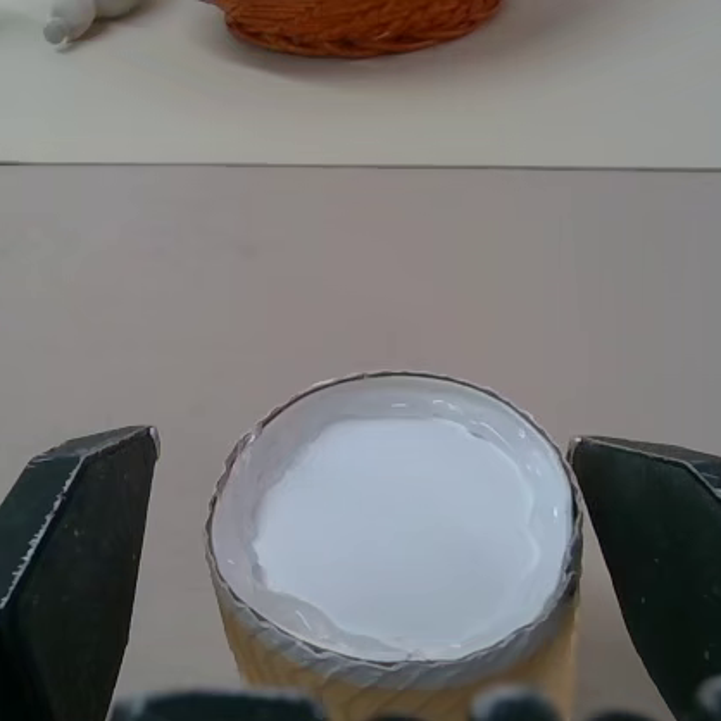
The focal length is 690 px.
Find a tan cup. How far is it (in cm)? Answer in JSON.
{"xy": [359, 690], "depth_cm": 7.7}
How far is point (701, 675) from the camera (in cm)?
7.2
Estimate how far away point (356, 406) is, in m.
0.12
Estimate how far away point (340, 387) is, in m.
0.12
